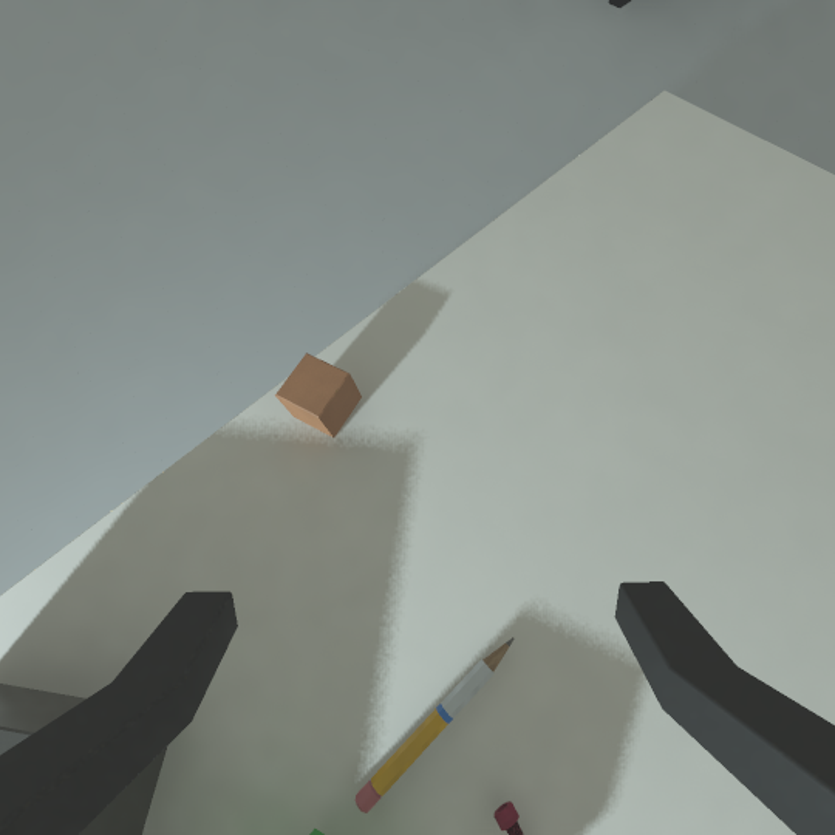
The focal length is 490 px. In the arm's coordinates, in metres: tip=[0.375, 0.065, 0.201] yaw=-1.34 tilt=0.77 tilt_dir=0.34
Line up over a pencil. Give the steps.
Pencil: pixel (429, 730)
Spot straight below the gripper: (460, 622)
Error right in the picture ≈ -0.015 m
Error up in the picture ≈ -0.044 m
Picture right, in the arm's axes = (cos(yaw), sin(yaw)) = (cos(-1.34), sin(-1.34)) = (0.229, -0.973)
Picture up, in the arm's axes = (-sin(yaw), cos(yaw)) = (0.973, 0.229)
Move = error right * picture right + error up * picture up = -0.015 * (0.229, -0.973) + (-0.044) * (0.973, 0.229) = (-0.046, 0.005) m
Target = tip + move = (0.375, 0.065) + (-0.046, 0.005) = (0.329, 0.070) m
Length of the move = sqrt((-0.046)^2 + 0.005^2) = 0.046 m
Lined up already (within 0.02 m)? 0.046 >= 0.02, so no
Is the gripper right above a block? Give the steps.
Block: pixel (319, 395)
Spot straight below the gripper: (460, 622)
Error right in the picture ≈ -0.071 m
Error up in the picture ≈ 0.115 m
Picture right, in the arm's axes = (cos(yaw), sin(yaw)) = (cos(-1.34), sin(-1.34)) = (0.229, -0.973)
Picture up, in the arm's axes = (-sin(yaw), cos(yaw)) = (0.973, 0.229)
Move = error right * picture right + error up * picture up = -0.071 * (0.229, -0.973) + 0.115 * (0.973, 0.229) = (0.096, 0.095) m
Target = tip + move = (0.375, 0.065) + (0.096, 0.095) = (0.471, 0.160) m
Length of the move = sqrt(0.096^2 + 0.095^2) = 0.135 m
Lined up (within 0.02 m)? 0.135 >= 0.02, so no
